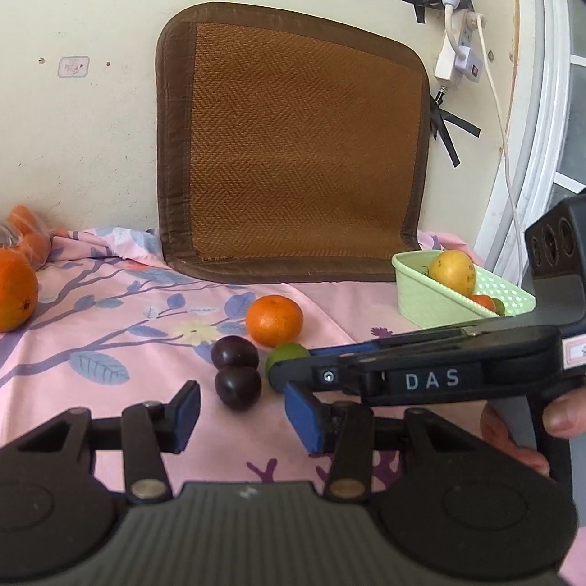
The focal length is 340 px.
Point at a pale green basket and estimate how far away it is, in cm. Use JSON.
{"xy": [441, 305], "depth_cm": 27.4}
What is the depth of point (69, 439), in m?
0.073
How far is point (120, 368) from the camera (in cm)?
19.8
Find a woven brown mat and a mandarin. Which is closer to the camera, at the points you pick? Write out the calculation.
Woven brown mat: pixel (293, 148), depth ≈ 37.1 cm
Mandarin: pixel (274, 319), depth ≈ 23.1 cm
Compare the depths: 23.1 < 37.1
Answer: mandarin
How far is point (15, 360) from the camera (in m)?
0.181
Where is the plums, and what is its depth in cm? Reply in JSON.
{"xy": [237, 387], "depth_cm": 17.7}
